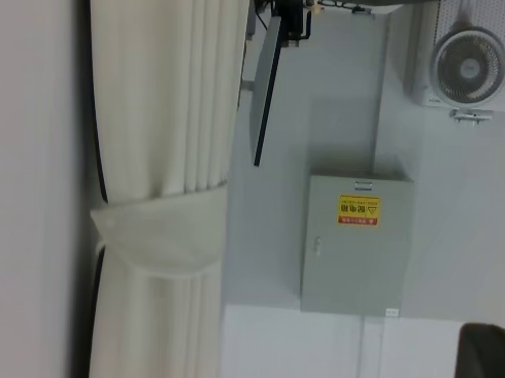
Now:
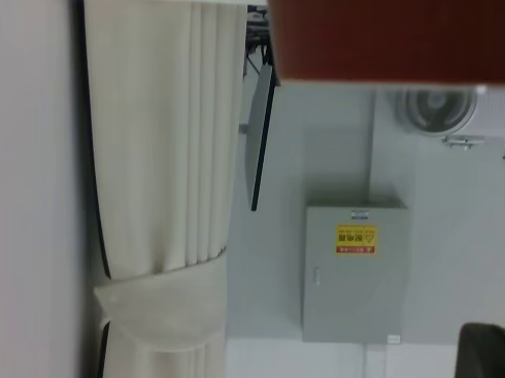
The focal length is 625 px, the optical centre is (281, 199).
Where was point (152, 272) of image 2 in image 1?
[150, 196]
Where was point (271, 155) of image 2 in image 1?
[277, 122]
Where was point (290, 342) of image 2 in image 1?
[288, 311]
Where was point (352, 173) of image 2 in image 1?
[358, 145]
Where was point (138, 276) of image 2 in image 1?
[136, 200]
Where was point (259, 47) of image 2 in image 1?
[268, 5]
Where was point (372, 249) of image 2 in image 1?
[374, 221]
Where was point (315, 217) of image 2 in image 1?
[319, 186]
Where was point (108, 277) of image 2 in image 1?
[105, 201]
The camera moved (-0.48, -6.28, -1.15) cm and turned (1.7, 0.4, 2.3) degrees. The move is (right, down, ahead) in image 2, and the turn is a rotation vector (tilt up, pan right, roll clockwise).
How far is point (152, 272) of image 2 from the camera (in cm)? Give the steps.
Same point in image 1: (150, 196)
Lens distortion: small
Without the rotation = (150, 196) rotated by (-1.7, -0.4, -2.3) degrees = (146, 220)
Shift in y = 220 - 272 = -52 px
Pixels from centre = 220 - 199 = 21 px
Depth = (focal length * move down - pixels from centre * move ahead) / shift = (625 * (-6.28) - 21 * (-1.15)) / (-52) = (-3925 - (-24.15)) / (-52) = -3900.85 / (-52) = 75.0 cm
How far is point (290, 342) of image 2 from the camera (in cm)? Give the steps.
Same point in image 1: (288, 311)
Lens distortion: small
Without the rotation = (288, 311) rotated by (-1.7, -0.4, -2.3) degrees = (289, 330)
Shift in y = 330 - 342 = -12 px
Pixels from centre = 330 - 199 = 131 px
Depth = (focal length * move down - pixels from centre * move ahead) / shift = (625 * (-6.28) - 131 * (-1.15)) / (-12) = (-3925 - (-150.65)) / (-12) = -3774.35 / (-12) = 314.5 cm
